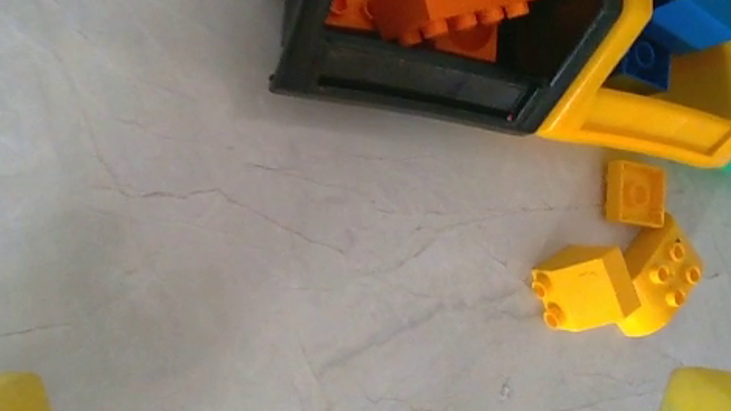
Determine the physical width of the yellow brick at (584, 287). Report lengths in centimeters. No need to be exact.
4 cm
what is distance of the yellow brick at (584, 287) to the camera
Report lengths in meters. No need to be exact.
0.28 m
